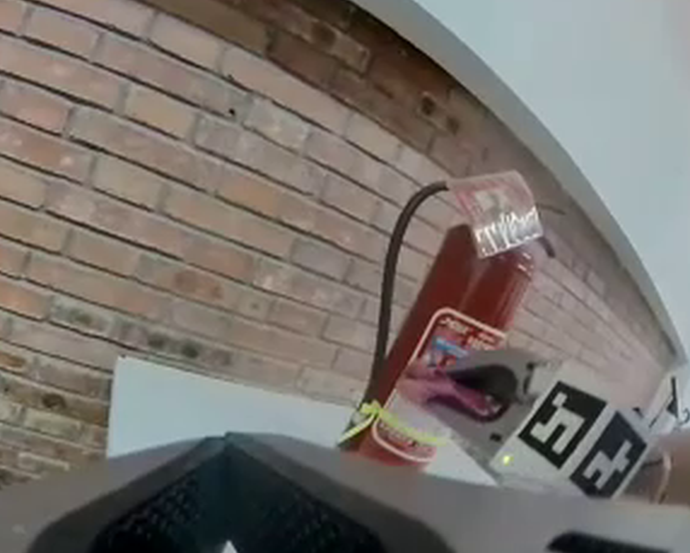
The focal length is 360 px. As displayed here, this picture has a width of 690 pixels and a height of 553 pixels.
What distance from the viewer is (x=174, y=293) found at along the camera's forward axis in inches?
21.72

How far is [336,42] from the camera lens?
22.52 inches

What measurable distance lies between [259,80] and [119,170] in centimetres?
26.5

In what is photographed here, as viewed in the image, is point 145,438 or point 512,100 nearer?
point 145,438

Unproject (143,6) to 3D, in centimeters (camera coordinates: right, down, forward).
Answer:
(-26.8, -40.7, 39.8)

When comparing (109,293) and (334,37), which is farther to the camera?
(334,37)

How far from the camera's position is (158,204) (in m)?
0.497

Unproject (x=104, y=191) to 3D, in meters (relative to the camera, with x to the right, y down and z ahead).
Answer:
(-0.348, -0.127, 0.449)

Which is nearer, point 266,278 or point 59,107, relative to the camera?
point 59,107

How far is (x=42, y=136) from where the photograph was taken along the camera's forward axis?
37.6 centimetres

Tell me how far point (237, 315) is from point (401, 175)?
1.347ft

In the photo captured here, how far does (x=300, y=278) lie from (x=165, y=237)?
0.256 meters

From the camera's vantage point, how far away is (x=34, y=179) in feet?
1.267

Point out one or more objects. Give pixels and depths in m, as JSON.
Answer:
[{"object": "extinguisher", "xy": [454, 336], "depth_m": 0.461}]

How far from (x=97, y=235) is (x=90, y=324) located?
0.507 ft

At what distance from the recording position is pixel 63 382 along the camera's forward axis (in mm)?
490

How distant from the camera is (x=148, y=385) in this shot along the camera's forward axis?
0.499m

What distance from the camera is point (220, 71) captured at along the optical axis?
1.604ft
